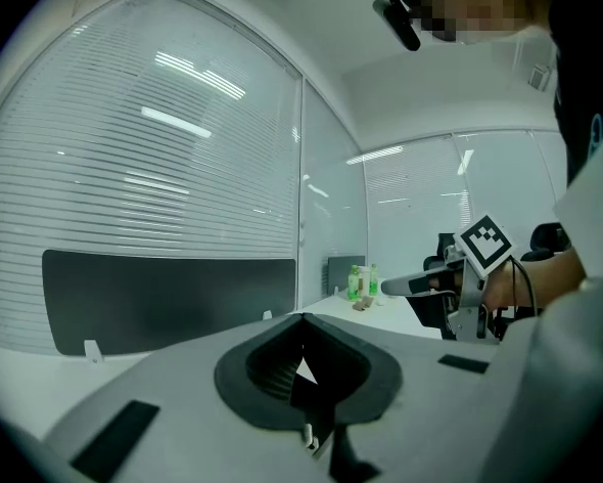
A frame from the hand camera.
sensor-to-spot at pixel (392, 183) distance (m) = 1.6
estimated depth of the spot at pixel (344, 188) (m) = 1.2
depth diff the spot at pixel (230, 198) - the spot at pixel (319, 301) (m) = -0.4
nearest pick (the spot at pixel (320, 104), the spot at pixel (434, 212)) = spot at pixel (320, 104)
